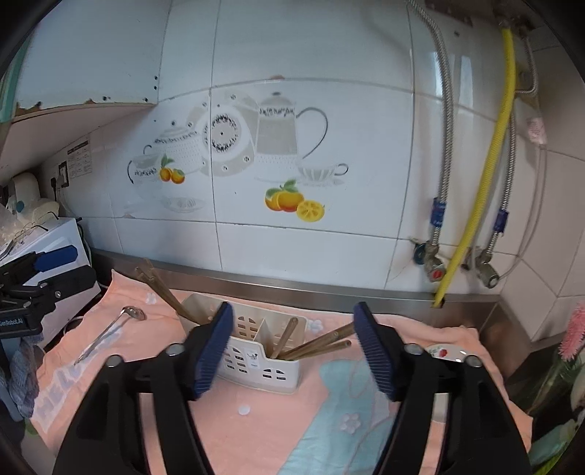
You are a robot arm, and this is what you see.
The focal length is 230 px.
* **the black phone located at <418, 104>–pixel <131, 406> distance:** Not in frame.
* **closer one (the metal ladle located at <135, 313>, pixel <452, 113>):** Pixel <452, 113>.
